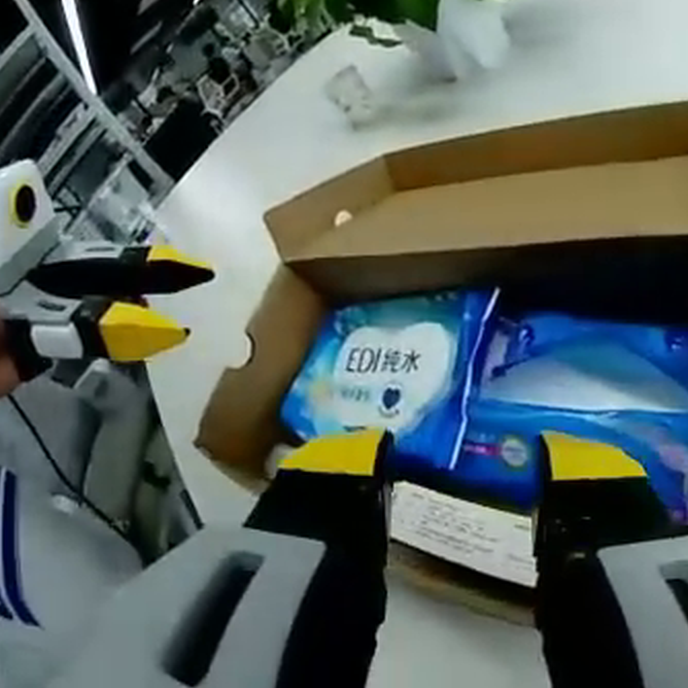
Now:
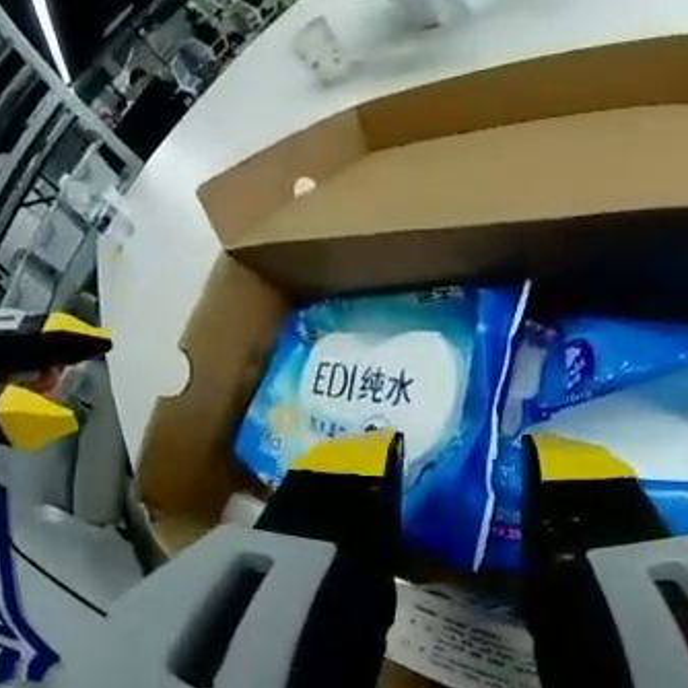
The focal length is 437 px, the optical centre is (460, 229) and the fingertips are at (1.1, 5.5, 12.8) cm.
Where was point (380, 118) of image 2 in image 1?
[404, 165]
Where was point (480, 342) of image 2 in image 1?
[465, 327]
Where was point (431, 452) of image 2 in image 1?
[428, 404]
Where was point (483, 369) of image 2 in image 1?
[465, 344]
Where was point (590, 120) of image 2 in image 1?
[563, 173]
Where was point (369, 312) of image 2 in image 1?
[391, 310]
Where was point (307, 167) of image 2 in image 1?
[346, 203]
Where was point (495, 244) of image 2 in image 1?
[482, 262]
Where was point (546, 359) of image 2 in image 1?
[510, 342]
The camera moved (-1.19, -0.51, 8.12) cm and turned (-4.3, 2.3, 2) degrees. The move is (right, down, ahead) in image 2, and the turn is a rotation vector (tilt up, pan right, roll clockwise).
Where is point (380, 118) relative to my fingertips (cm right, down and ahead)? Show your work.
In image 1: (404, 165)
Lens distortion: too large to triangulate
Estimated depth ≈ 31.4 cm
Right of the camera ≈ -6.0 cm
Down from the camera ≈ -8.3 cm
From the fingertips = (right, down, depth) - fingertips = (-6.0, -8.3, 31.4) - (1.1, 5.5, 12.8) = (-7.1, -13.8, 18.6) cm
Between the fingers? no
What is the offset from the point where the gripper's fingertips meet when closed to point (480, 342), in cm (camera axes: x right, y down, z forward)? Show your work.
In image 1: (465, 327)
Lens distortion: small
Corrected for the turn = (465, 327) rotated by (4.3, -2.3, -2) degrees = (450, 293)
Disparity in y = 293 - 342 = -49 px
Pixels from centre = 293 - 229 = 64 px
Depth = (focal length * move down - pixels from centre * move ahead) / disparity = (437 * (-0.51) - 64 * 8.12) / (-49) = (-222.87 - 519.68) / (-49) = -742.55 / (-49) = 15.2 cm
Right of the camera = (x - centre x) * depth / focal length = (480 - 460) * 15.2 / 437 = 0.7 cm
Down from the camera = (y - centre y) * depth / focal length = (342 - 229) * 15.2 / 437 = 3.9 cm
From the fingertips = (right, down, depth) - fingertips = (0.7, 3.9, 15.2) - (1.1, 5.5, 12.8) = (-0.4, -1.6, 2.4) cm
Between the fingers? no
